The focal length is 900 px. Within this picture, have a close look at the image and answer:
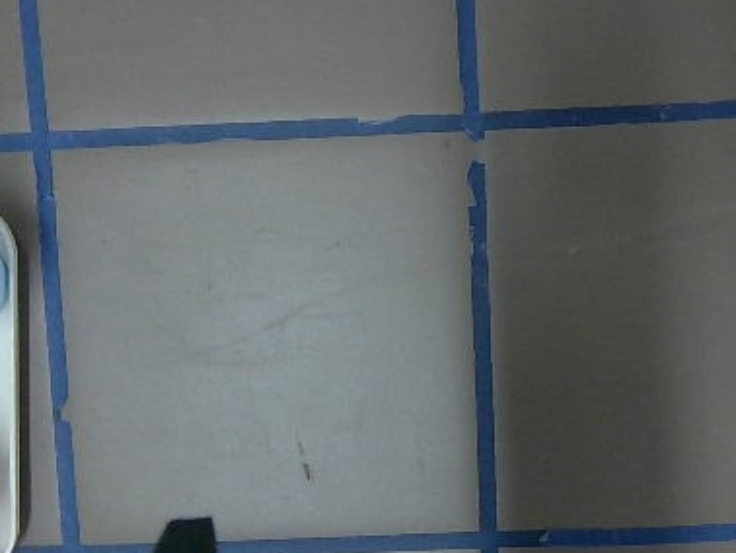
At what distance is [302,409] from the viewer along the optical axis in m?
0.522

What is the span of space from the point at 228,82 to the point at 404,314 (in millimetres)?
161

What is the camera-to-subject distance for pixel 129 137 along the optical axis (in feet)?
1.652

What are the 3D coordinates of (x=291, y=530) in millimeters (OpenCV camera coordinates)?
(-44, 146, 535)

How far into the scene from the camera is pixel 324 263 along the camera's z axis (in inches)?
19.98

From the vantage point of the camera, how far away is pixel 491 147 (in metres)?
0.490

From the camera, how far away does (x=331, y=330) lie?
1.685 feet

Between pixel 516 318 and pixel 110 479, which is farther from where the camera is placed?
pixel 110 479

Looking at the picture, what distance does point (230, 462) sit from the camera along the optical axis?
0.531 metres

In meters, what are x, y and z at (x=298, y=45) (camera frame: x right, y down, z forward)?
(-0.038, -0.126, 0.488)

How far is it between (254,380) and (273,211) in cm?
9.7

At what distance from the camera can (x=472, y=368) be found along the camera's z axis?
511 mm

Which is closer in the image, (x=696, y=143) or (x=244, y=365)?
(x=696, y=143)

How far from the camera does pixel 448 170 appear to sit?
1.620 feet

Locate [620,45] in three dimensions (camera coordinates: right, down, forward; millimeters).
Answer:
(137, -125, 476)

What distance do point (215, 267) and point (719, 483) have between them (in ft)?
1.017

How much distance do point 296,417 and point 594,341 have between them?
0.174m

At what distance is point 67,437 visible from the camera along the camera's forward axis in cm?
53.5

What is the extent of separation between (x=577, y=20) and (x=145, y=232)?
26.6 centimetres

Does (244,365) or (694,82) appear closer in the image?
(694,82)

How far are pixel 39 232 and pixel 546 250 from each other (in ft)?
0.928
